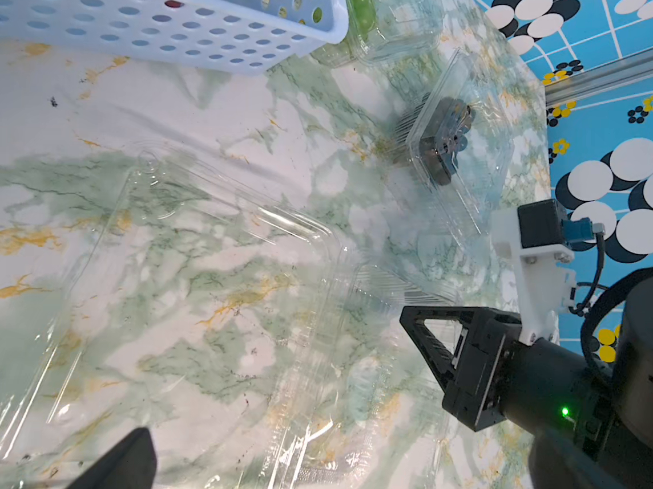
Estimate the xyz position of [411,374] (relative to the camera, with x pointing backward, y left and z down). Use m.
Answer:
(-0.390, -0.087, 0.122)

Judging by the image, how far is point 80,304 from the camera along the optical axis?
0.20 metres

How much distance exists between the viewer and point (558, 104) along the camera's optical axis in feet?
2.72

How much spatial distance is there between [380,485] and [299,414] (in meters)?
0.12

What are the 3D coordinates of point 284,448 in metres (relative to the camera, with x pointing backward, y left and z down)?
(-0.280, 0.029, 0.136)

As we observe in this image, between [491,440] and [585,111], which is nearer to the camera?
[491,440]

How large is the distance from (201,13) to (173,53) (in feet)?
0.17

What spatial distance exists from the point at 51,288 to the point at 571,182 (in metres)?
0.90

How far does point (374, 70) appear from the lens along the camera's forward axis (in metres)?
0.39

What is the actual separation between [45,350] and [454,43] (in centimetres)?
55.2

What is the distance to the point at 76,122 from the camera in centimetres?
20.6

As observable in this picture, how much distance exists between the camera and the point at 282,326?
0.29 metres

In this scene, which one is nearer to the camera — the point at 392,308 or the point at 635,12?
the point at 392,308

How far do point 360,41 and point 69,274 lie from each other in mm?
310

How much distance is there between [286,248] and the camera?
0.30 meters

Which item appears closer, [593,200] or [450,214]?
[450,214]

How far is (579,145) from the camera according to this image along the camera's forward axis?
796 millimetres

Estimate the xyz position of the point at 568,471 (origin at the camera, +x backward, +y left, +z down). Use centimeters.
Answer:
(-8.1, -5.1, 4.4)

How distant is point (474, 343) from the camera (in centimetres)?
25.0

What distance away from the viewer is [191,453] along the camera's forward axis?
23.5 cm

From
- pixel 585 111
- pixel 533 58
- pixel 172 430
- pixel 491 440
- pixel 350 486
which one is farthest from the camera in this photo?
pixel 585 111

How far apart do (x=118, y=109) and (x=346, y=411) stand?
26.5 centimetres

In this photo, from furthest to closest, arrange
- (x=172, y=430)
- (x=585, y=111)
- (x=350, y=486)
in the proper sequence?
(x=585, y=111), (x=350, y=486), (x=172, y=430)
